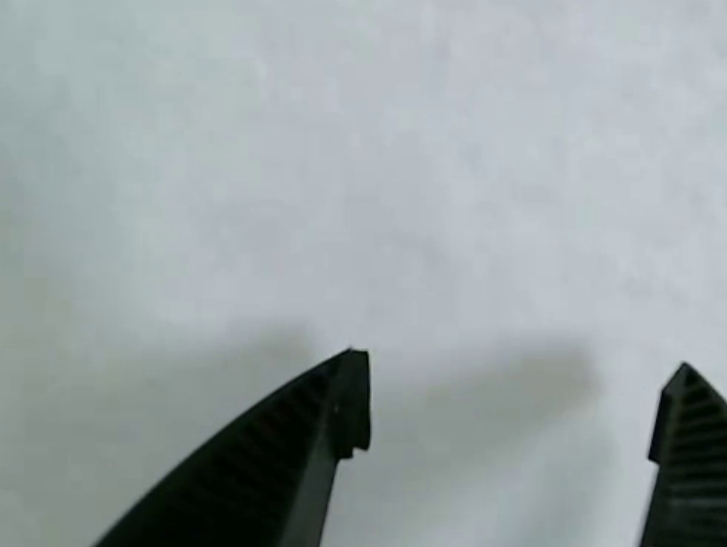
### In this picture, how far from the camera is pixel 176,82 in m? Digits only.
0.152

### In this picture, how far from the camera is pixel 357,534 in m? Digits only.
0.138

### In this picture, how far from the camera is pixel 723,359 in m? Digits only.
0.135

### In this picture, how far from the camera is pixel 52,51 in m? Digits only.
0.157

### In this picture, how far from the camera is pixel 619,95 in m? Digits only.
0.142

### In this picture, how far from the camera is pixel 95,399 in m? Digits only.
0.147

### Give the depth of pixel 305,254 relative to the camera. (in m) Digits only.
0.144

